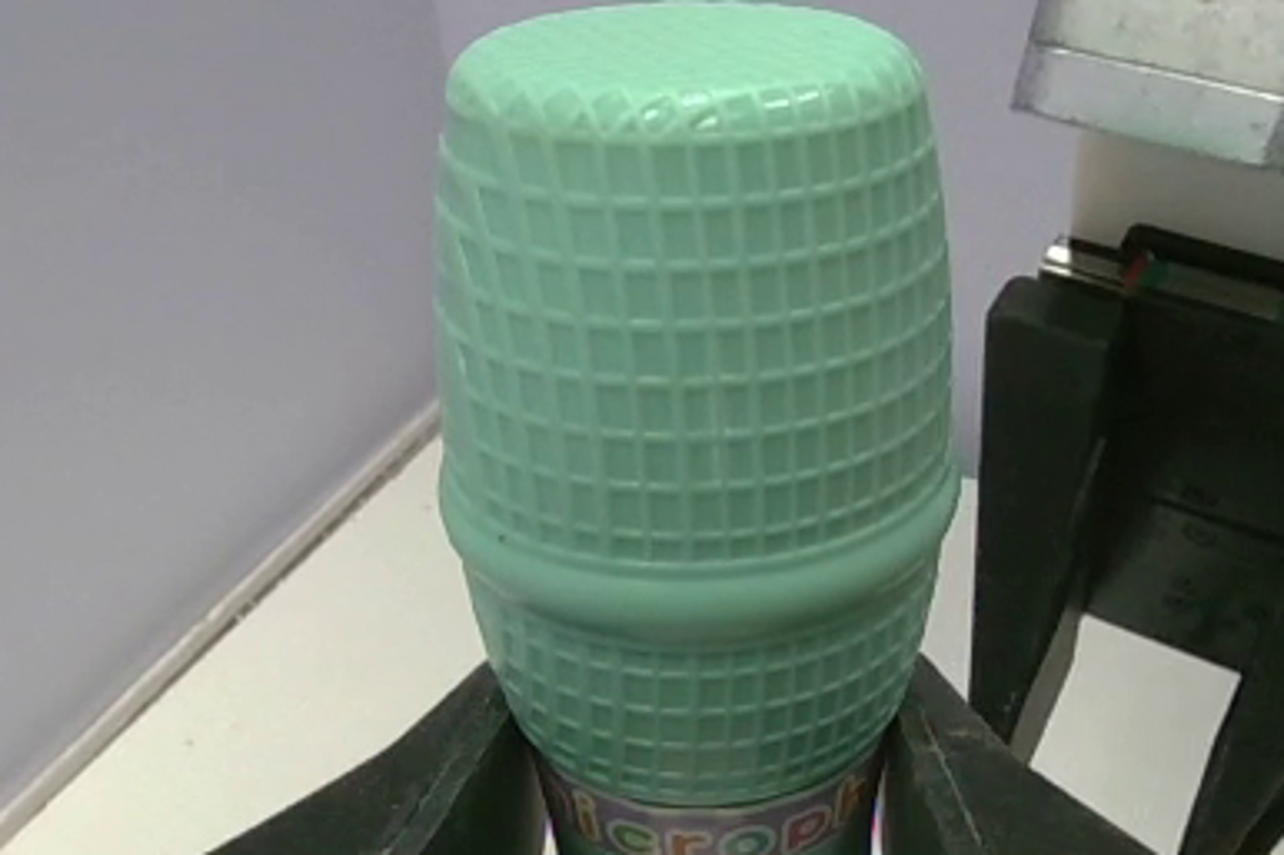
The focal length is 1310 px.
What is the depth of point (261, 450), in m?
0.742
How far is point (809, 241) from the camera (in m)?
0.092
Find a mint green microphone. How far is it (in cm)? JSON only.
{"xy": [693, 374], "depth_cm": 9.4}
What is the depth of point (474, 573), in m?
0.111
